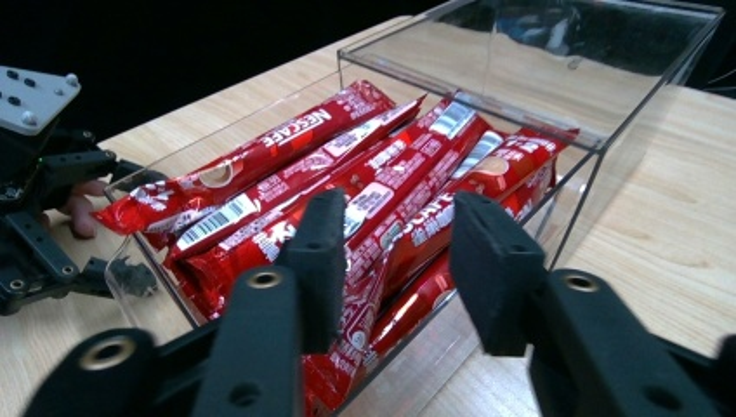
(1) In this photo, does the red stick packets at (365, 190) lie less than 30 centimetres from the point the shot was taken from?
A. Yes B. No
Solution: A
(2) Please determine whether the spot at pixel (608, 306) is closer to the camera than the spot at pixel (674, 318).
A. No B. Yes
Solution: B
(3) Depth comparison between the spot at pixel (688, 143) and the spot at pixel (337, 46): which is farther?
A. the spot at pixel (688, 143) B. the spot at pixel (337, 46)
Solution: B
